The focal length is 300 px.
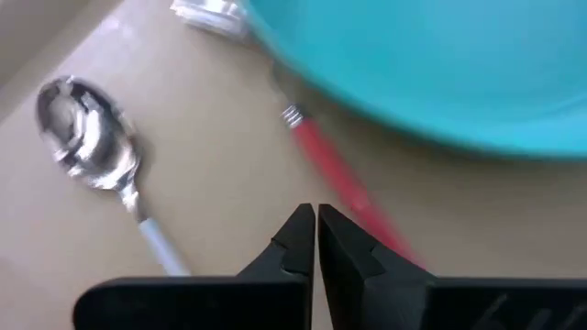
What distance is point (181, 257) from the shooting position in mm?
126

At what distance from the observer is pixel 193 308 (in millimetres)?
36

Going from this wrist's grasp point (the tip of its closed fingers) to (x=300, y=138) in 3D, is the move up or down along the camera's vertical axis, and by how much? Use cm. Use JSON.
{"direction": "up", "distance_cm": 3.3}

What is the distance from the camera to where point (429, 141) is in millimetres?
144

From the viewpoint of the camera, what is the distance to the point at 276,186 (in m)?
0.14

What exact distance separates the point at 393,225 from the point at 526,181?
0.220 ft

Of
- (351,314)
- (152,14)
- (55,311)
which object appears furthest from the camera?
(152,14)

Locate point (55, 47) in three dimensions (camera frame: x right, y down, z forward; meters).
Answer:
(-0.137, -0.069, 0.168)

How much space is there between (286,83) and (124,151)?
0.09 m

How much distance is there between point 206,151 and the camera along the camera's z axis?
14.3 cm

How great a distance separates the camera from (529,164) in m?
0.14

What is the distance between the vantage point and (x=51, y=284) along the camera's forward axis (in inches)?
4.78

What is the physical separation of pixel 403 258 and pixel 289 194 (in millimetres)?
73

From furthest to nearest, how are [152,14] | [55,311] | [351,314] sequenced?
[152,14] > [55,311] > [351,314]

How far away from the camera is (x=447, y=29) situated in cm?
15.2

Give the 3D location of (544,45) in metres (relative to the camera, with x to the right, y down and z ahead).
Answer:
(0.122, -0.060, 0.144)

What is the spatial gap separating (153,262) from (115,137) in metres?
0.07

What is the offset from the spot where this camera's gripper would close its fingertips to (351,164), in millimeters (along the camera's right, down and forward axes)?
(16, -20, 30)

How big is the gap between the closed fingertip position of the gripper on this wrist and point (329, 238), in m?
0.03

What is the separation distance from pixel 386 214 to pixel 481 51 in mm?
96

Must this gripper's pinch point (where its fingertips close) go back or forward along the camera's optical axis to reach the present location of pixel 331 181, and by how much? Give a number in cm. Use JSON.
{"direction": "forward", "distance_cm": 2.7}

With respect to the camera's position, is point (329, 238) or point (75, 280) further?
point (75, 280)

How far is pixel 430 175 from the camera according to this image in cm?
13.7

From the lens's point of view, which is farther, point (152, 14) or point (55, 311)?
point (152, 14)

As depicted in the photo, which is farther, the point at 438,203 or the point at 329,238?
the point at 438,203

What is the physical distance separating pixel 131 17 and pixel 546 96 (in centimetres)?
22.6

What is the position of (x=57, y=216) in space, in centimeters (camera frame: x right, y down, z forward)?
(-10.8, 2.2, 13.3)
